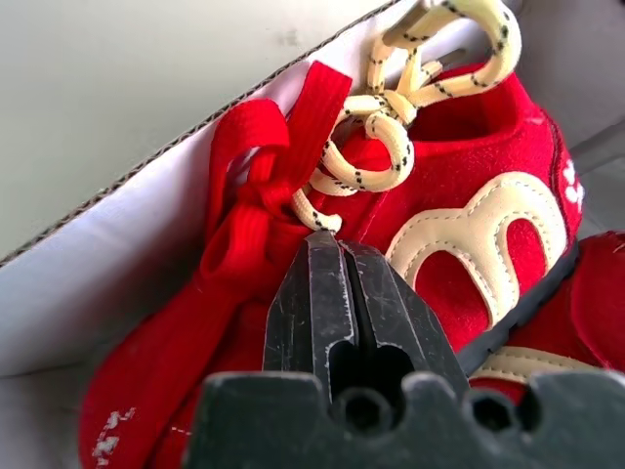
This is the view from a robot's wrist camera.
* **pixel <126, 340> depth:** 10.3 centimeters
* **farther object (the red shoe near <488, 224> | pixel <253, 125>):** the red shoe near <488, 224>
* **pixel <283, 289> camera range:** 7.4 centimeters
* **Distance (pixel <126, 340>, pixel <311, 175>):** 6.6 centimeters
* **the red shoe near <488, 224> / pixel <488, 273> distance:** 1.3 centimeters
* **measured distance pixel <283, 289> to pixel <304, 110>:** 4.4 centimeters
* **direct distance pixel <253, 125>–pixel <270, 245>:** 3.0 centimeters
